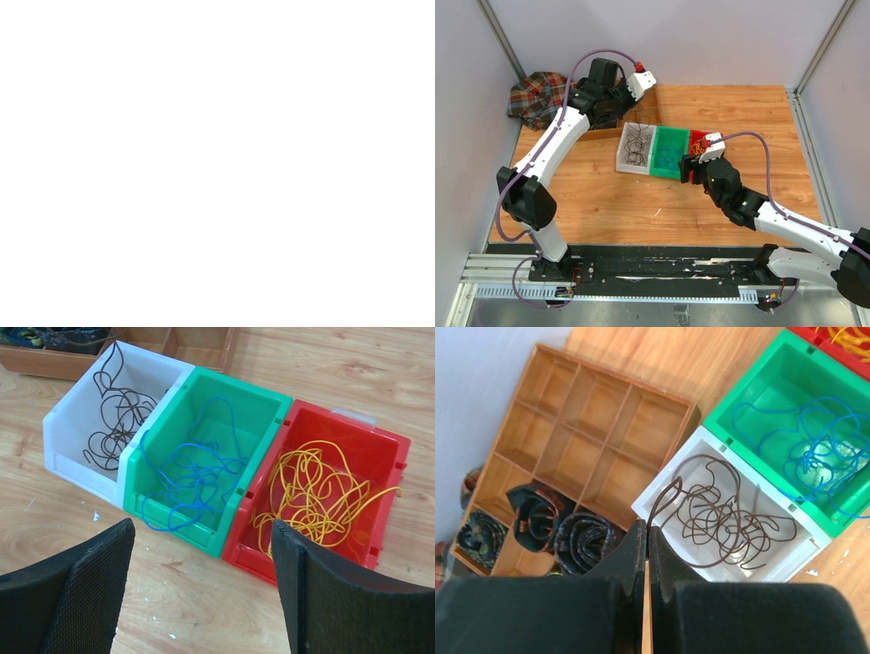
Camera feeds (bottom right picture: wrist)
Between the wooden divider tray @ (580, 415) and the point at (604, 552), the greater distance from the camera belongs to the wooden divider tray @ (580, 415).
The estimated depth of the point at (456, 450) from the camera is 42.3 centimeters.
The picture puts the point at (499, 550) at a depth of 42.4 centimeters.
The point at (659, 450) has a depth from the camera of 40.3 centimeters.
